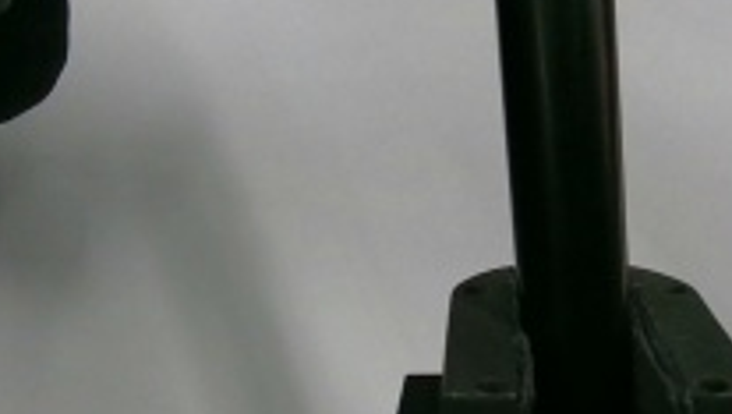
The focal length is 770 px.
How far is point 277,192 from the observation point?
0.26 meters

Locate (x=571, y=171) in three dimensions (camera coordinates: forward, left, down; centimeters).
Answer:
(8.0, -2.2, -0.4)

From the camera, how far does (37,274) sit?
244 mm

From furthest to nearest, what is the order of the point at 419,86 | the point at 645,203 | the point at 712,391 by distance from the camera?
the point at 419,86 → the point at 645,203 → the point at 712,391

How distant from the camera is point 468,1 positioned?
1.146ft

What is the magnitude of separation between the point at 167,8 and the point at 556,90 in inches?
11.63

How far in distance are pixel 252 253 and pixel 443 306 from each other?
0.203 ft

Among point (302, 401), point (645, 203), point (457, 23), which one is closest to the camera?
point (302, 401)

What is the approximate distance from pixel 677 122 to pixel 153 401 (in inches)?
8.12

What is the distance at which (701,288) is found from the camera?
0.22 m

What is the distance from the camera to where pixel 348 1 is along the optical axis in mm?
351

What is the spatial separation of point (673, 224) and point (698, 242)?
0.41 inches

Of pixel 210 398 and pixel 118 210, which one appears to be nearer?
pixel 210 398

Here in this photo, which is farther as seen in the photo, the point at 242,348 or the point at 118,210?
the point at 118,210

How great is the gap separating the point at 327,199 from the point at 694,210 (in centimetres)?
12.4

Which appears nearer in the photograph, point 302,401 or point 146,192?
point 302,401

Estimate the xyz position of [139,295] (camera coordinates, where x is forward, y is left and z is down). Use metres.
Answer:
(0.236, 0.064, 0.026)

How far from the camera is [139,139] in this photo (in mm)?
288

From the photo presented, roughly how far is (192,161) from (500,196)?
0.10m

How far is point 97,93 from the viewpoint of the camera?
30.8cm

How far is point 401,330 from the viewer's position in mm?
220

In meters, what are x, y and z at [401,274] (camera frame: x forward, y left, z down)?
(0.235, -0.011, 0.021)

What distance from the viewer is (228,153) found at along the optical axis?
0.920 ft
